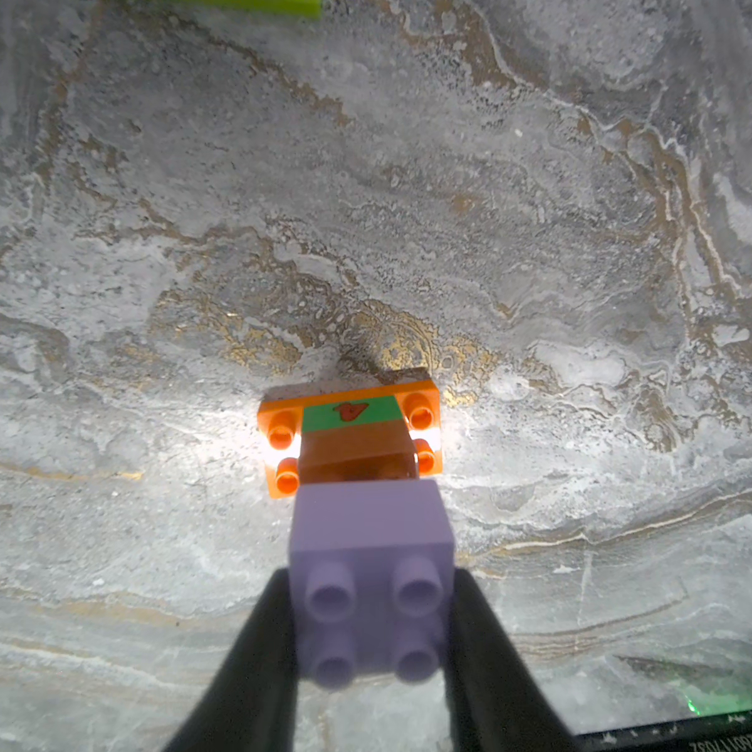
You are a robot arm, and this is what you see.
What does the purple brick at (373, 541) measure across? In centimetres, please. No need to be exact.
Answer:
Approximately 3 cm.
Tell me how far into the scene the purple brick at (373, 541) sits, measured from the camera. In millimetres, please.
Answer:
Approximately 76 mm.
